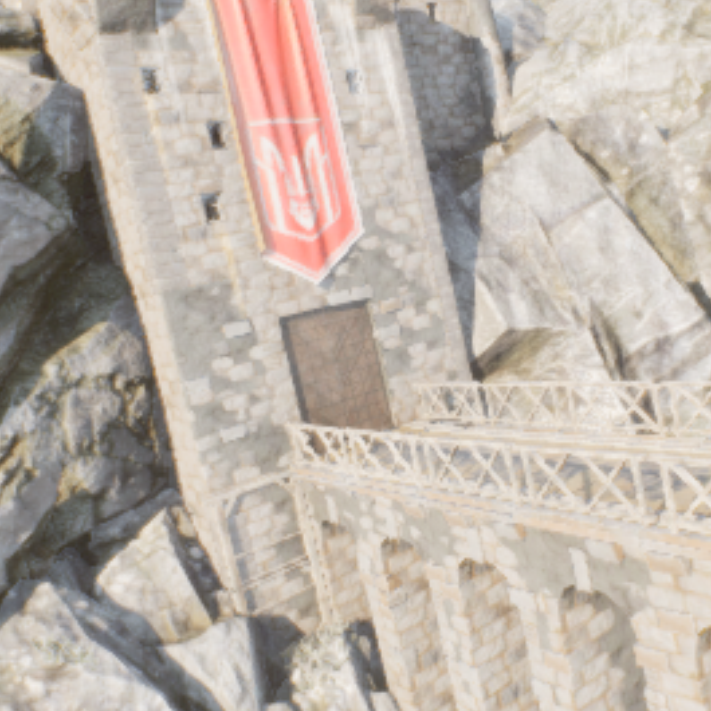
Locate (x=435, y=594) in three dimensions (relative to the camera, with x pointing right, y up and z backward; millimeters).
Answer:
(1868, -5255, -19189)

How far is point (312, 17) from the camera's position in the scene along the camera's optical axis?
24.2m

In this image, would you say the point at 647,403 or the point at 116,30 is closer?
the point at 116,30

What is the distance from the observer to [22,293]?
856 inches

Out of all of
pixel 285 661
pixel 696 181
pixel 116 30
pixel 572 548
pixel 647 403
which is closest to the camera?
pixel 572 548

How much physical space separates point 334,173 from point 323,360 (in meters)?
5.36

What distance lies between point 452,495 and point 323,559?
748 centimetres

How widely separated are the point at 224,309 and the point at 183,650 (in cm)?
840

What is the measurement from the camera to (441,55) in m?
30.4

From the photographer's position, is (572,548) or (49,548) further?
(49,548)

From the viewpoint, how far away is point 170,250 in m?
22.1

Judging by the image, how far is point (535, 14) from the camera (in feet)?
111

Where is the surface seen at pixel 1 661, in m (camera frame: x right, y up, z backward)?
(-7.51, -6.53, -19.49)

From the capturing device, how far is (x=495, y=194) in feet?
96.5

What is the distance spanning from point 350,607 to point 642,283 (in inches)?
556

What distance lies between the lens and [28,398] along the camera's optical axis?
21.0 metres

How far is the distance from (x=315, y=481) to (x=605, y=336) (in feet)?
37.5

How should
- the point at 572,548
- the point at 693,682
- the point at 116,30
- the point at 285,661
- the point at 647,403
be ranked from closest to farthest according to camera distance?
1. the point at 693,682
2. the point at 572,548
3. the point at 116,30
4. the point at 285,661
5. the point at 647,403

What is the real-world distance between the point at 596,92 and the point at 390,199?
35.3 feet

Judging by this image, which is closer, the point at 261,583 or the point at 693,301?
the point at 261,583

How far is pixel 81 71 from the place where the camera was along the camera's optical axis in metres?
22.9

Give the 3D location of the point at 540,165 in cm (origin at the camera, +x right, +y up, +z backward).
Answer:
(659, 674, -2946)

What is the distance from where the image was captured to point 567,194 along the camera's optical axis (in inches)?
1146
